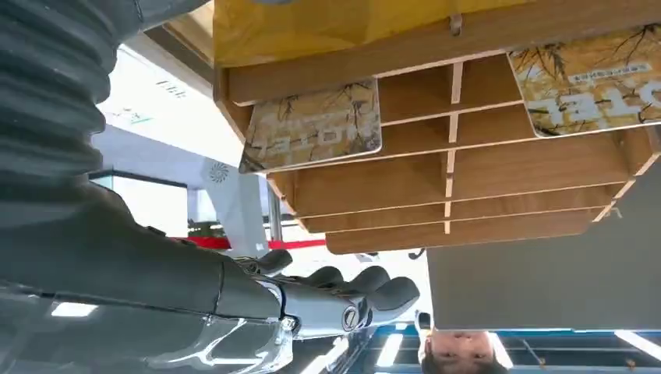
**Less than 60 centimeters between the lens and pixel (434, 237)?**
Yep

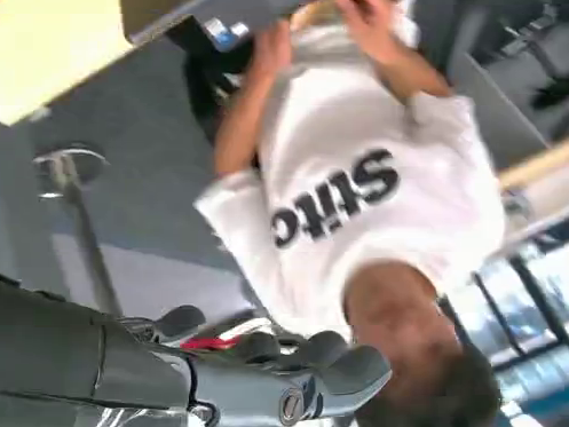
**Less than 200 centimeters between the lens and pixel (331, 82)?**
Yep

